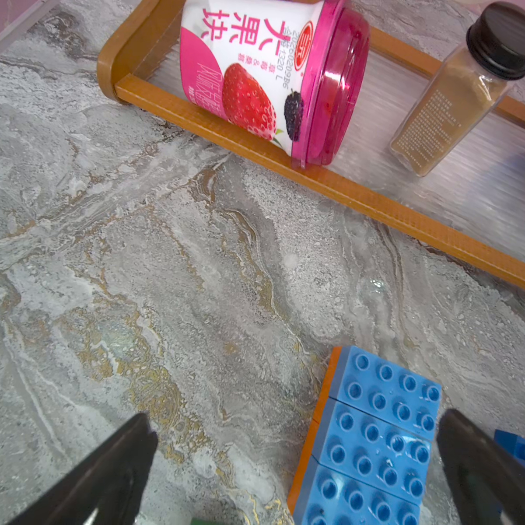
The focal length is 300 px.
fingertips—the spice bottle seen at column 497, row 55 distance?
It's 208mm.
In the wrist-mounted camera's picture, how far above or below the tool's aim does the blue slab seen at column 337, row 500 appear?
Offset is 88mm down.
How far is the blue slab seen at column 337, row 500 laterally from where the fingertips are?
21mm right, more or less.
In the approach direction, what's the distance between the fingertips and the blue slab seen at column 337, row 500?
Still 22mm.
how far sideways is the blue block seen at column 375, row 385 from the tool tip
47mm right.
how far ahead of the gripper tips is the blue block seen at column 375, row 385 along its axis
Looks like 64mm.
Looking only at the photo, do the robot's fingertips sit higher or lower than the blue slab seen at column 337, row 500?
In the photo, the robot's fingertips appear higher than the blue slab seen at column 337, row 500.
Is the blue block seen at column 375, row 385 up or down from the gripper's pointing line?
Move the gripper down.
